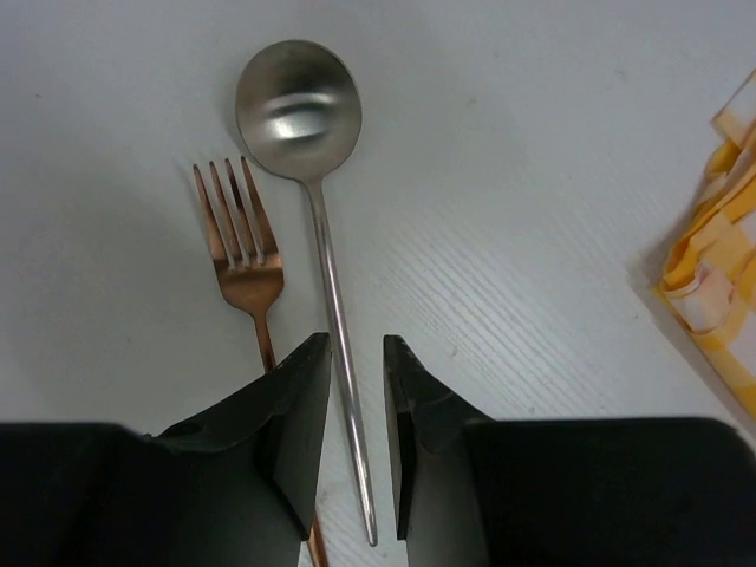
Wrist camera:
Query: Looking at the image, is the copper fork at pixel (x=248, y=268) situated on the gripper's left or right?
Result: left
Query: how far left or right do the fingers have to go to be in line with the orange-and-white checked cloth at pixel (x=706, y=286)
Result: right: 15.0 centimeters
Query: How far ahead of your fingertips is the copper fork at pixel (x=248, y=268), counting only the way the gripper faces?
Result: 4.2 centimeters
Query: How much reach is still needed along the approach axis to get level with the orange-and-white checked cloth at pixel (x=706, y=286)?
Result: 4.6 centimeters
